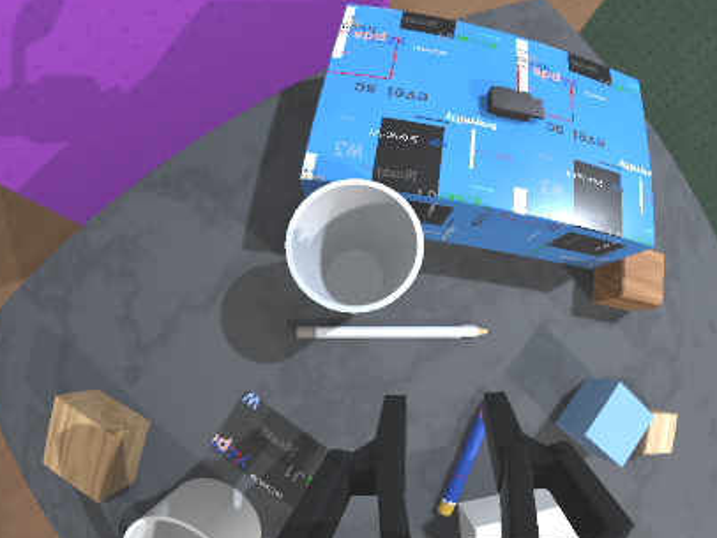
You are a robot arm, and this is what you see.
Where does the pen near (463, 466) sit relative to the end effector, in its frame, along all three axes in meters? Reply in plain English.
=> 0.024 m to the right, 0.121 m down and 0.081 m forward in the gripper frame.
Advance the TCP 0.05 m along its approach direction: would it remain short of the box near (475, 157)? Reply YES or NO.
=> YES
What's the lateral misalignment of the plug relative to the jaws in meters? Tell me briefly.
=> About 0.048 m to the right.
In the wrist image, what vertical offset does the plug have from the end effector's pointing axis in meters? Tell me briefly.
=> Should be 0.116 m up.
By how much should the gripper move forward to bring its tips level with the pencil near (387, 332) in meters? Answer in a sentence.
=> That'd be 0.125 m.
